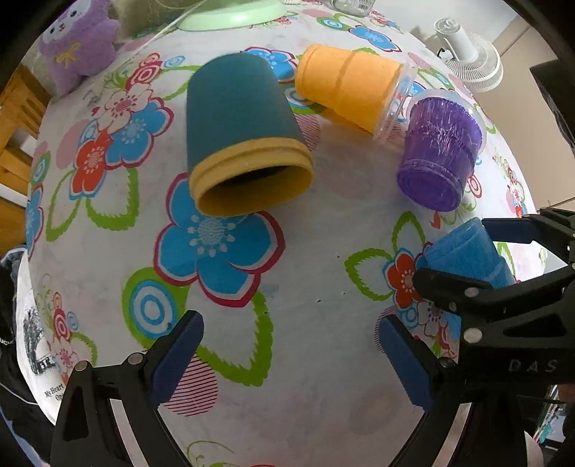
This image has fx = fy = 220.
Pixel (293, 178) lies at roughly 129 millimeters from the camera.
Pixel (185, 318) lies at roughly 97 millimeters from the camera.
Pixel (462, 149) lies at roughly 105 millimeters from the camera.
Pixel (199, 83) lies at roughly 97 millimeters from the camera.
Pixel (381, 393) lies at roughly 131 millimeters from the camera.
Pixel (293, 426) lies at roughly 120 millimeters from the camera.
